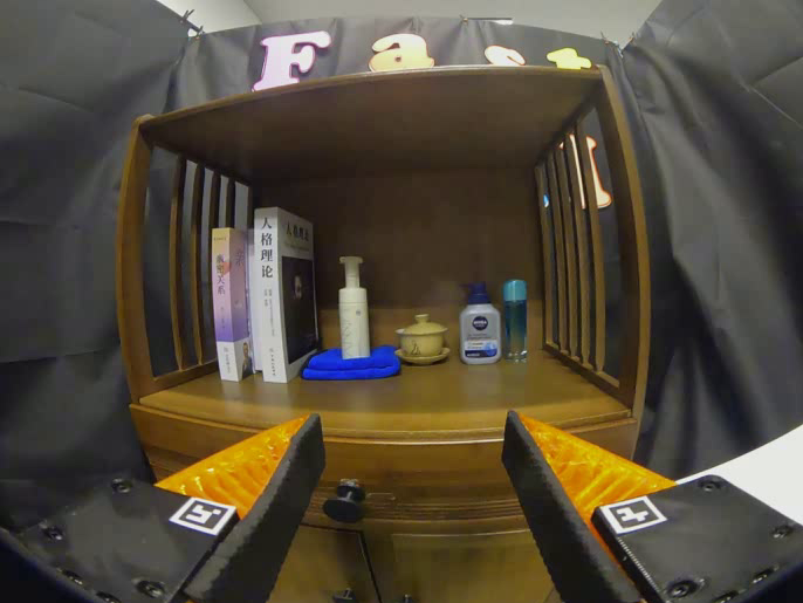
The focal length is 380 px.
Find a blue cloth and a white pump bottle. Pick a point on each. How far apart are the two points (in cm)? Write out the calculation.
Blue cloth: at (325, 365), depth ≈ 50.4 cm
White pump bottle: at (351, 295), depth ≈ 57.1 cm
Offset across the image ≈ 11.1 cm
Depth offset = 57.1 - 50.4 = 6.7 cm
Total distance = √(offset across the image² + depth offset²) = √(11.1² + 6.7²) = 13.0 cm
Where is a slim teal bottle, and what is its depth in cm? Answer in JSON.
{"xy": [513, 292], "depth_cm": 56.6}
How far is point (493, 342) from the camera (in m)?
0.562
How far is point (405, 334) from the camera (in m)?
0.574
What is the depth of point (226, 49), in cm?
118.6
